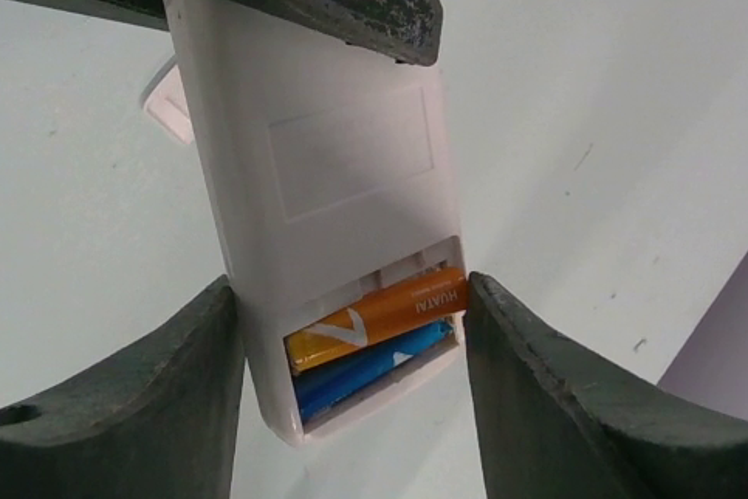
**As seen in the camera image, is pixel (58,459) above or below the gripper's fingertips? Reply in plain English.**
In the camera image, pixel (58,459) is below the gripper's fingertips.

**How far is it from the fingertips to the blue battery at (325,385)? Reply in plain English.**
Around 24 mm, I'd say.

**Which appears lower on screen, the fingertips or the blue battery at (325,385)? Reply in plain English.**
In the photo, the blue battery at (325,385) appears lower than the fingertips.

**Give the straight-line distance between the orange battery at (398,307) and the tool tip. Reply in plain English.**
The gap is 15 mm.

